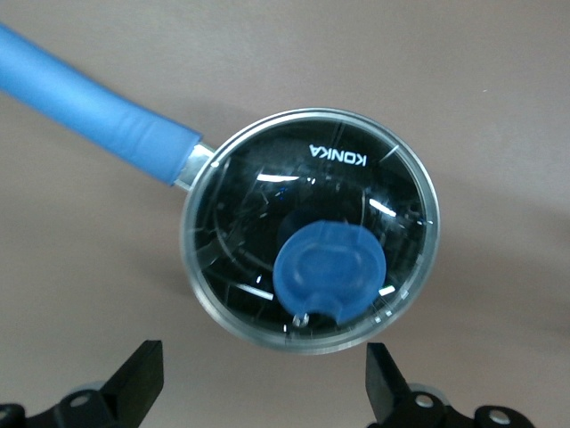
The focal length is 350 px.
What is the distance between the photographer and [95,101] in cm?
20.0

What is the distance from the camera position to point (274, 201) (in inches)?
8.36

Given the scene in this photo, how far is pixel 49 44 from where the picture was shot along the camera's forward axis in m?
0.259

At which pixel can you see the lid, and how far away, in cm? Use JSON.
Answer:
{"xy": [356, 205], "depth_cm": 21.4}

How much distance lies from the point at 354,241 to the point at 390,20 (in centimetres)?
20.1

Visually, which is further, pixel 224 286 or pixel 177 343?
pixel 177 343

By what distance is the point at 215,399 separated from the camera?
364 millimetres

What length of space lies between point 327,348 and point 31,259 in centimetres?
26.9

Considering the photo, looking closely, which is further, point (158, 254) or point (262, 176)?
point (158, 254)

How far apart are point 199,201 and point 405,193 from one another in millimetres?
130

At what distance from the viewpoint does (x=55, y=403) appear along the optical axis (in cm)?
34.3

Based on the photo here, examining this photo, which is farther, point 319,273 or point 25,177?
point 25,177

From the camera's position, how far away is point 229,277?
0.226 metres

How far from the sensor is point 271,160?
208 millimetres

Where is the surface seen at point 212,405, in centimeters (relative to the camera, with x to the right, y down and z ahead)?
(-8.0, 20.0, 36.6)

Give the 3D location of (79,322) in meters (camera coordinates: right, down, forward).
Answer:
(-0.197, 0.099, 0.324)

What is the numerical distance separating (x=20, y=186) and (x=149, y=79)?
0.463ft

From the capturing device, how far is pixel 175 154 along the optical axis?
217mm
